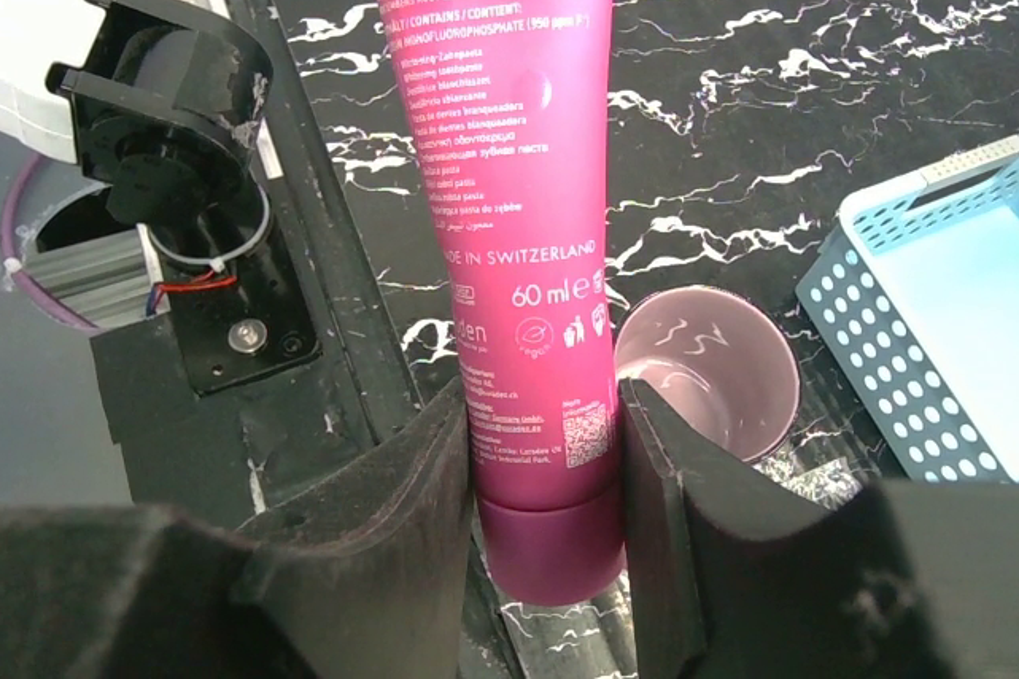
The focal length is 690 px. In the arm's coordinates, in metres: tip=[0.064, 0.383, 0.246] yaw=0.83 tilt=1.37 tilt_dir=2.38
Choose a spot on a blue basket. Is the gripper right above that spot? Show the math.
Blue basket: pixel (1015, 293)
Spot straight below the gripper: (522, 385)
Error right in the image: about 0.338 m
Error up in the image: about 0.161 m
Image right, in the arm's axes = (cos(yaw), sin(yaw)) = (cos(0.83), sin(0.83)) = (0.675, 0.738)
Image up, in the arm's axes = (-sin(yaw), cos(yaw)) = (-0.738, 0.675)
Move = error right * image right + error up * image up = 0.338 * (0.675, 0.738) + 0.161 * (-0.738, 0.675) = (0.109, 0.358) m
New position = tip + move = (0.064, 0.383) + (0.109, 0.358) = (0.173, 0.741) m
Length of the move = sqrt(0.109^2 + 0.358^2) = 0.374 m
Lined up (within 0.02 m)? 0.374 >= 0.02, so no
